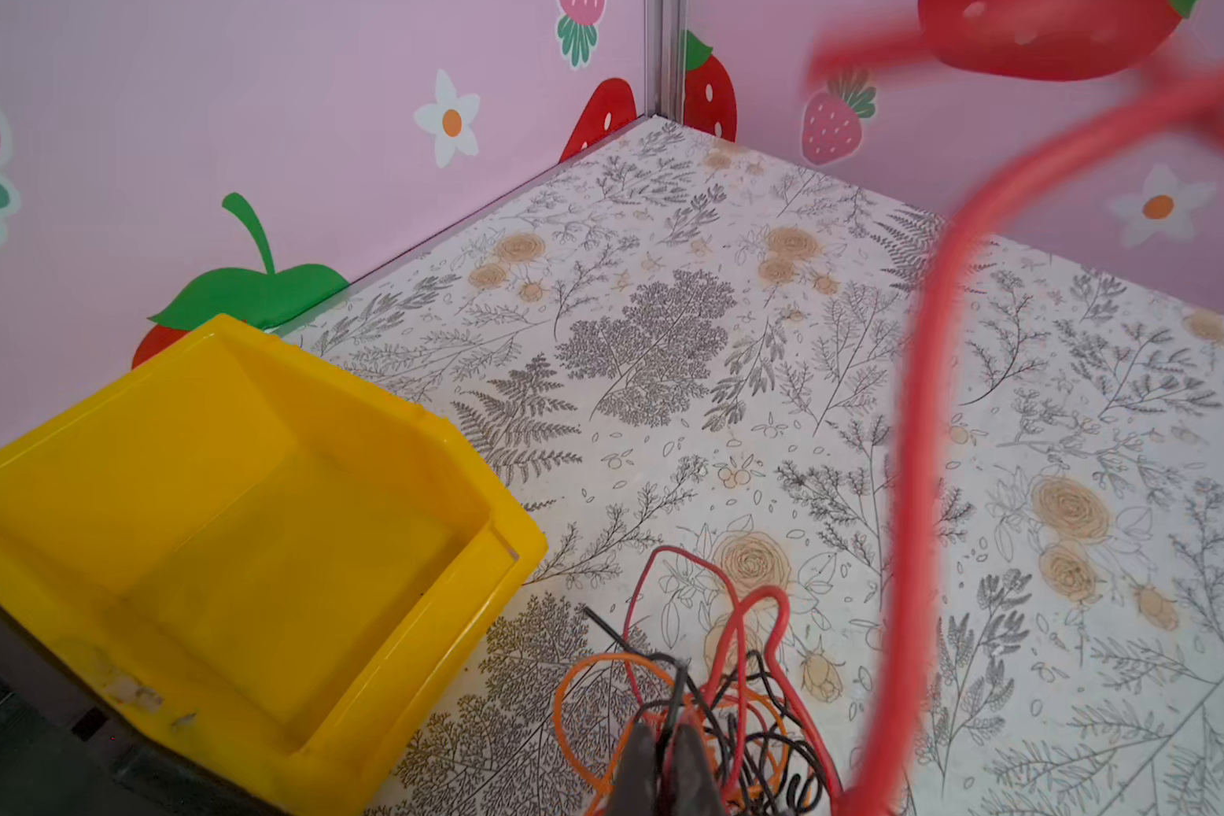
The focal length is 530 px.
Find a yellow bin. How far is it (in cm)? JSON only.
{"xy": [259, 546], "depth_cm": 26.1}
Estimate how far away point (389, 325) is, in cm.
36.5
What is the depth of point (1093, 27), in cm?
38.8
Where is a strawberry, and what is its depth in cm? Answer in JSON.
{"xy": [711, 113], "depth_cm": 61.0}
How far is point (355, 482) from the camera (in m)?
0.284
